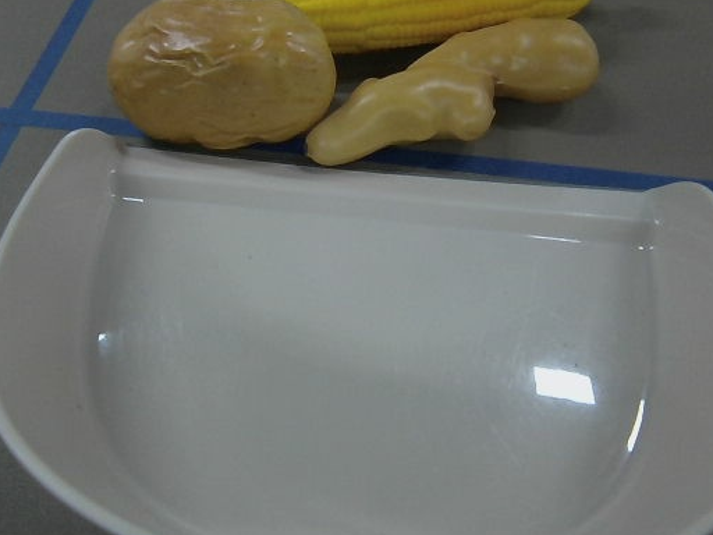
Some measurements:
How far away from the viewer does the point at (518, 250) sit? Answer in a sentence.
The picture puts the point at (518, 250) at a depth of 9.8in.
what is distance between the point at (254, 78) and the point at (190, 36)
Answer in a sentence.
The segment joining the point at (254, 78) and the point at (190, 36) has a length of 1.1in.
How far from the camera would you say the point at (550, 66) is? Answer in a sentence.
The range from the camera to the point at (550, 66) is 10.7in.
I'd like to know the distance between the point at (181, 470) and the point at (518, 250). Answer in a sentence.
From the point at (181, 470) to the point at (518, 250) it is 5.6in.
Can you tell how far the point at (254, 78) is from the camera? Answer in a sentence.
From the viewpoint of this photo, the point at (254, 78) is 9.3in away.
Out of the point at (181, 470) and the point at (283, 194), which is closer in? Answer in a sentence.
Comparing how far the point at (181, 470) and the point at (283, 194) are from the camera, the nearer is the point at (181, 470).
